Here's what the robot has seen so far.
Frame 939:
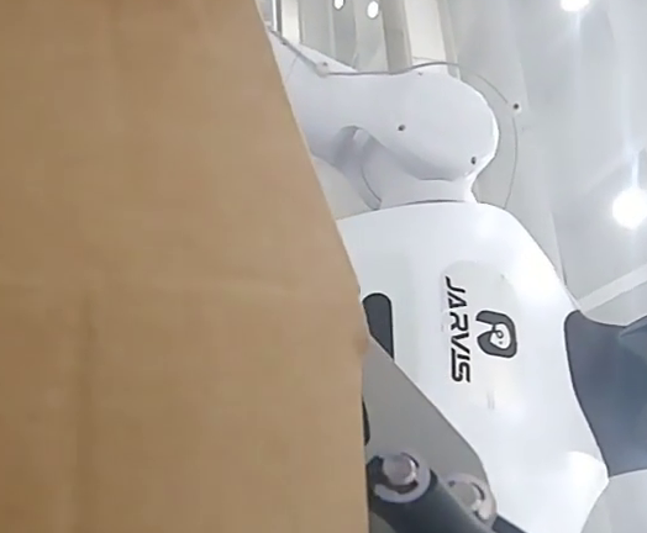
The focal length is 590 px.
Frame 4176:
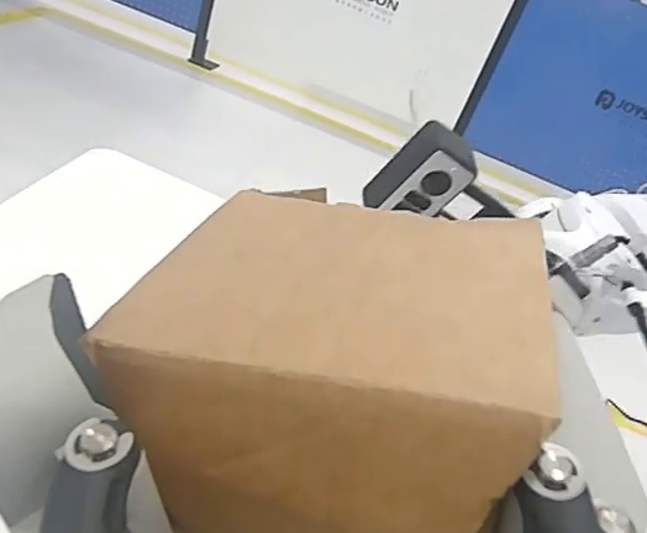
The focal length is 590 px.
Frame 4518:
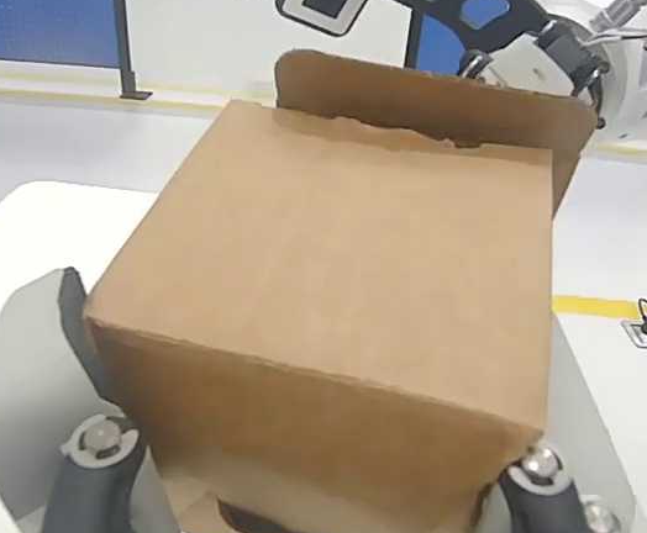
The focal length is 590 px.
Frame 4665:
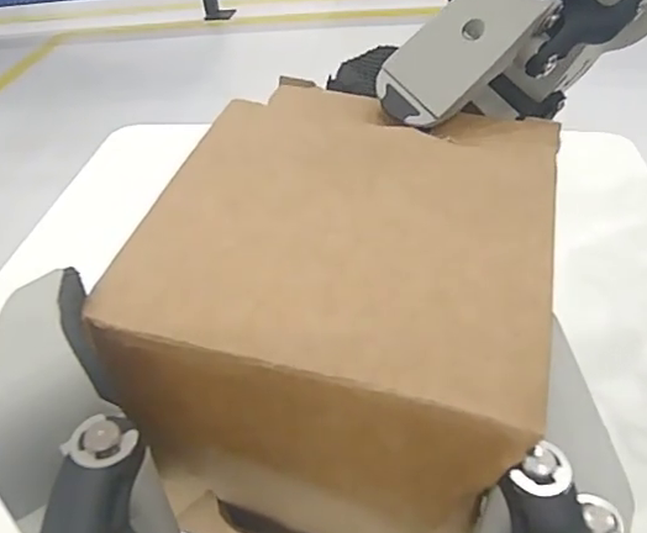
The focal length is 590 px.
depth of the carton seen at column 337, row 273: 102 millimeters
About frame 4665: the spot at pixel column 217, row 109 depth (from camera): 2261 millimeters
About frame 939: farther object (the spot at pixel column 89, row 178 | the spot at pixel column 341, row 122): the spot at pixel column 341, row 122
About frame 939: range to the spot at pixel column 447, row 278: 400 millimeters
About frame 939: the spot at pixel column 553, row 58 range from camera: 5224 millimeters
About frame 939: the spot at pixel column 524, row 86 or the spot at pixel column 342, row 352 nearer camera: the spot at pixel column 342, row 352
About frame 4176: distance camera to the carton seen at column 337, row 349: 94 millimeters
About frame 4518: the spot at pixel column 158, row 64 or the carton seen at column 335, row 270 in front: the carton seen at column 335, row 270
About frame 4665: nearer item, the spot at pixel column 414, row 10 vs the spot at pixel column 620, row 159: the spot at pixel column 620, row 159
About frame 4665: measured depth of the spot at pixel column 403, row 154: 133 millimeters
